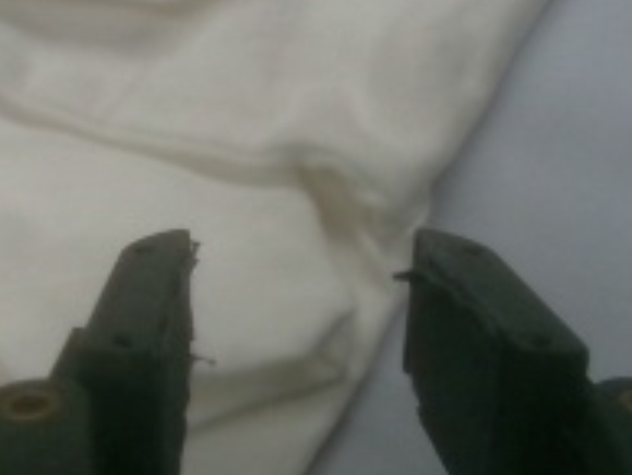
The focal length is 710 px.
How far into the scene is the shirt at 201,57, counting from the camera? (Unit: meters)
approx. 0.152 meters
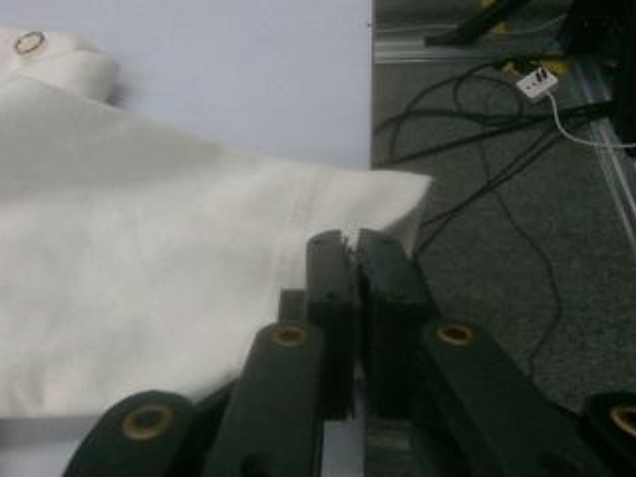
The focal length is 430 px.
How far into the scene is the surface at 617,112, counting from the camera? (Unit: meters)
approx. 0.996 meters
